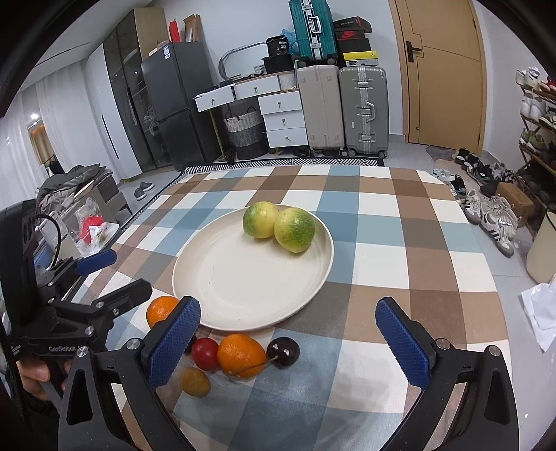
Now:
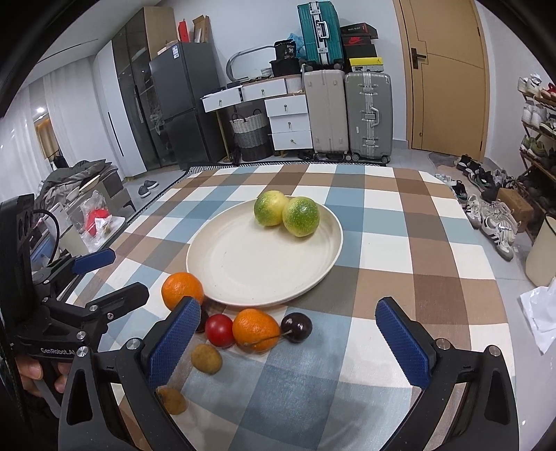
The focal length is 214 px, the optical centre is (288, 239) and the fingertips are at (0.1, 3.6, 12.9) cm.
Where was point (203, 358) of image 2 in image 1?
[192, 382]
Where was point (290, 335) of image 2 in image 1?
[276, 360]
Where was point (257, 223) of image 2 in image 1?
[247, 236]
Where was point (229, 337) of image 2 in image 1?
[215, 363]
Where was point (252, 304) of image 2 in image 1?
[238, 329]
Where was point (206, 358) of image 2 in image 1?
[194, 382]
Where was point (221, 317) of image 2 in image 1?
[207, 341]
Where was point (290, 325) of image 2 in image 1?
[276, 351]
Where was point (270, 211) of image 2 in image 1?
[260, 224]
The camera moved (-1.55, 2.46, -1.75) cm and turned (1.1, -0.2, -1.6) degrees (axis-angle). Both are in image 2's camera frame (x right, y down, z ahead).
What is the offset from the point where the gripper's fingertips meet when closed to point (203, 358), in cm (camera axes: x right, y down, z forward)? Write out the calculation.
In image 1: (192, 382)
Lens distortion: too large to triangulate
Depth ≈ 17.5 cm
Right of the camera ≈ -8.3 cm
Down from the camera ≈ 11.8 cm
From the fingertips = (right, down, depth) − fingertips = (-8.3, 11.8, 17.5) − (0.1, 3.6, 12.9) = (-8.4, 8.2, 4.6) cm
Would the fingertips close on that exact spot? no
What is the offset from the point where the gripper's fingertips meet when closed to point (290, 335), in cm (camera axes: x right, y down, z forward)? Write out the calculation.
In image 1: (276, 360)
Lens distortion: too large to triangulate
Depth ≈ 19.8 cm
Right of the camera ≈ 0.2 cm
Down from the camera ≈ 9.5 cm
From the fingertips = (right, down, depth) − fingertips = (0.2, 9.5, 19.8) − (0.1, 3.6, 12.9) = (0.1, 5.9, 6.9) cm
Would the fingertips close on that exact spot? no
